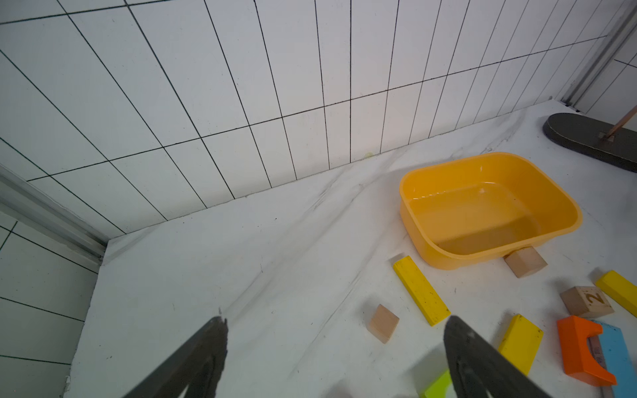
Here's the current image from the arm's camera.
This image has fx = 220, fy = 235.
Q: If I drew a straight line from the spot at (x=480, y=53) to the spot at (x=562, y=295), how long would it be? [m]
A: 0.424
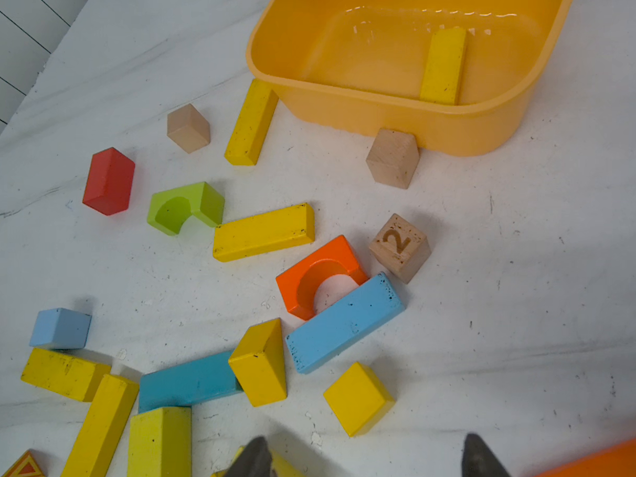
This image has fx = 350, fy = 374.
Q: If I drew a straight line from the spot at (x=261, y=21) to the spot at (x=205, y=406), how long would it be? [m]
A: 0.310
